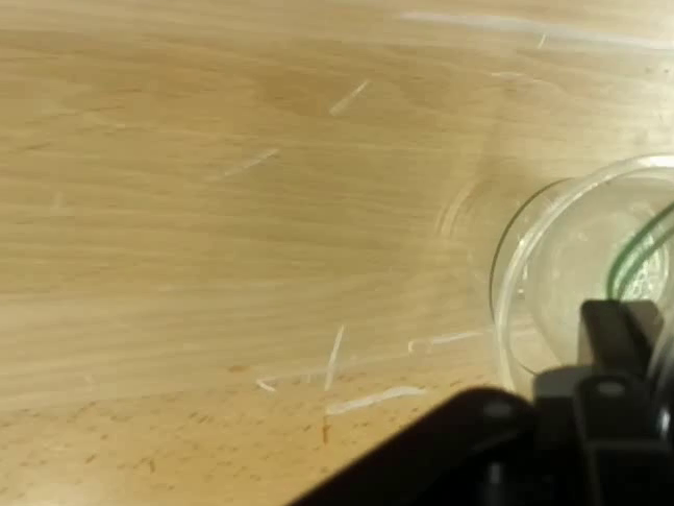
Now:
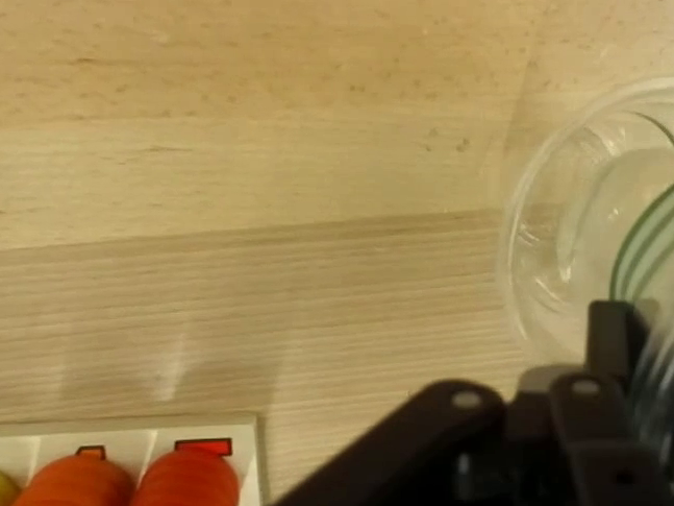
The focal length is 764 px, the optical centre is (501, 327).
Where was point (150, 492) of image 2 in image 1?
out of view
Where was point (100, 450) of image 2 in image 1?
out of view
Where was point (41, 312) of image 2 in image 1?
out of view
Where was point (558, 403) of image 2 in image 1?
on the gripper
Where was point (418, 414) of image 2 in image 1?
on the gripper
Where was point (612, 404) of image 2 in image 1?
on the gripper
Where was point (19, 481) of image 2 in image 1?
out of view
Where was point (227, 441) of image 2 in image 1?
out of view
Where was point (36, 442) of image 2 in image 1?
out of view
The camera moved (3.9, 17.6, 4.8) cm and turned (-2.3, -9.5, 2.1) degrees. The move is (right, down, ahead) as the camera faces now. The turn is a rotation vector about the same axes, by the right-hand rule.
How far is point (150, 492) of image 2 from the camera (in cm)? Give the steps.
Match in image 1: out of view, so can't triangulate
Depth ≈ 29.1 cm
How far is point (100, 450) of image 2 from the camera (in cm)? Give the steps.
Match in image 1: out of view, so can't triangulate
Depth ≈ 31.1 cm
